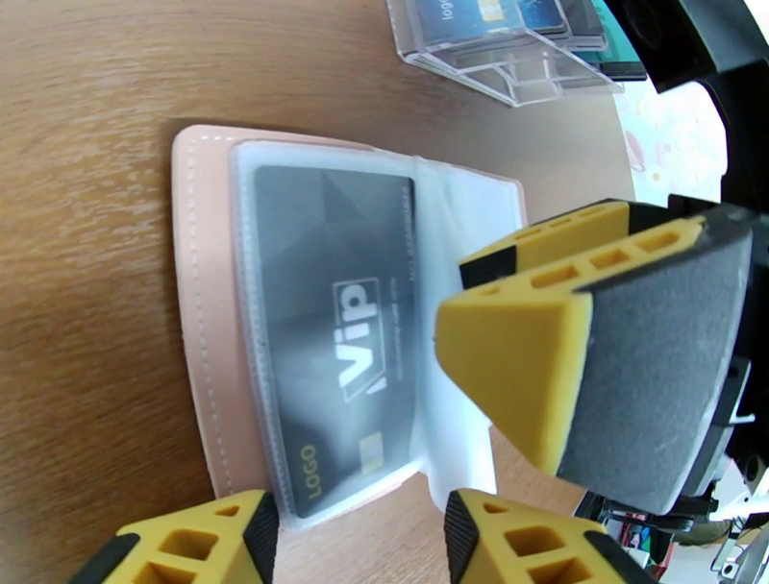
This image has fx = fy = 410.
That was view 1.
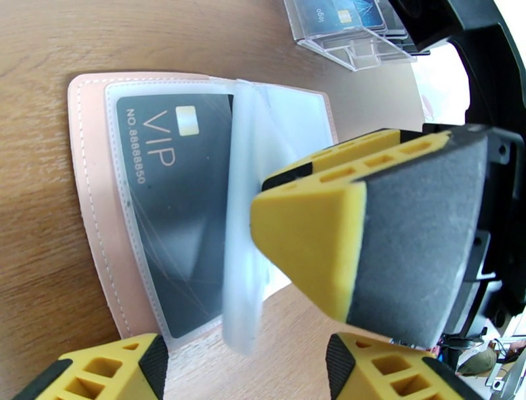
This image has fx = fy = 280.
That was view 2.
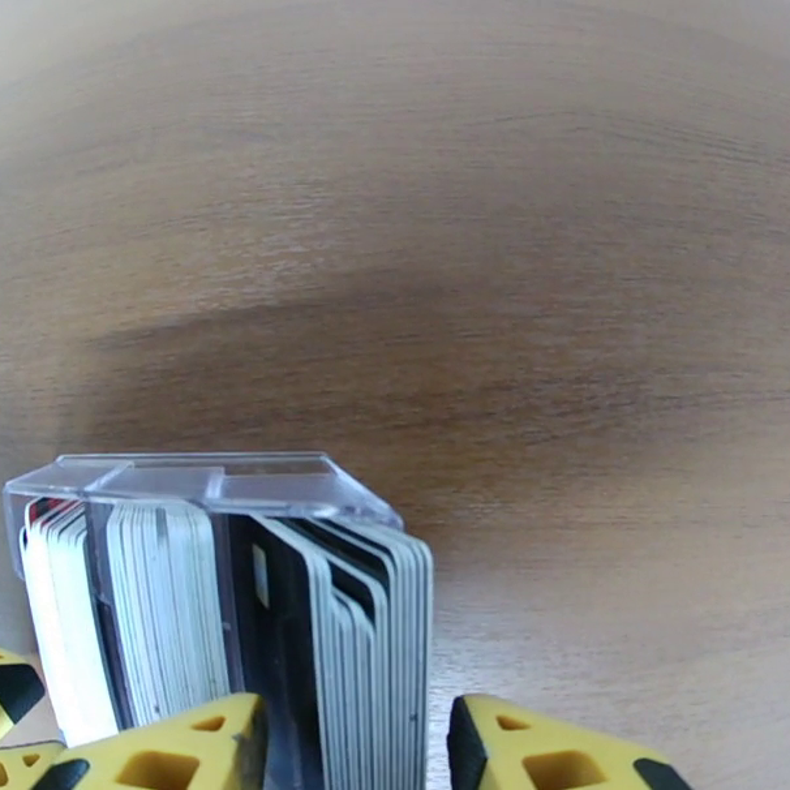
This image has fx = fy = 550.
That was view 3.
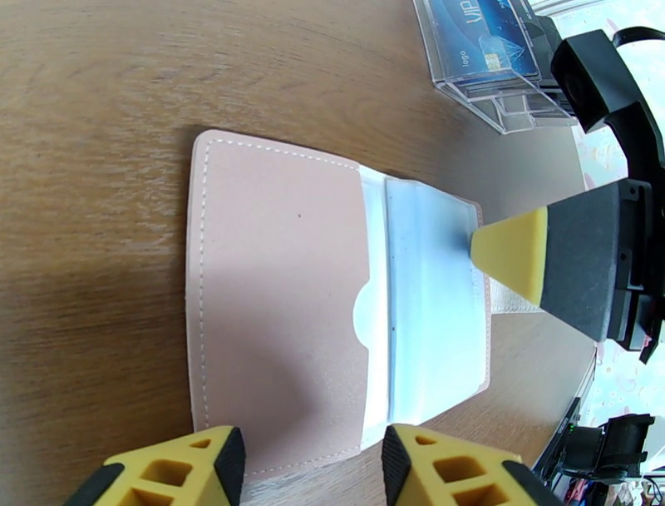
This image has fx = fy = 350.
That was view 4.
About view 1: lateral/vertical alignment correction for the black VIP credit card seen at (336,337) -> 0.9 centimetres left, 3.1 centimetres up.
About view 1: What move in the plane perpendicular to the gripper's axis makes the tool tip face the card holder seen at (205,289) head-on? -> 3.6 centimetres left, 4.9 centimetres up.
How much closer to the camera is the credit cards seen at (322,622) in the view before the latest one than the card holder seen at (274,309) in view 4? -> 2.3 centimetres.
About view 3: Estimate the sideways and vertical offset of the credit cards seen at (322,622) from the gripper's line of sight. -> 1.1 centimetres left, 2.2 centimetres up.
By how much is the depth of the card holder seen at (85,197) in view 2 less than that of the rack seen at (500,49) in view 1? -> 4.4 centimetres.
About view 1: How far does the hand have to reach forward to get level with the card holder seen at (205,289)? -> Roughly 1.6 centimetres.
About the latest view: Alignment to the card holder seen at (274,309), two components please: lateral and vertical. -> 1.5 centimetres left, 2.5 centimetres up.
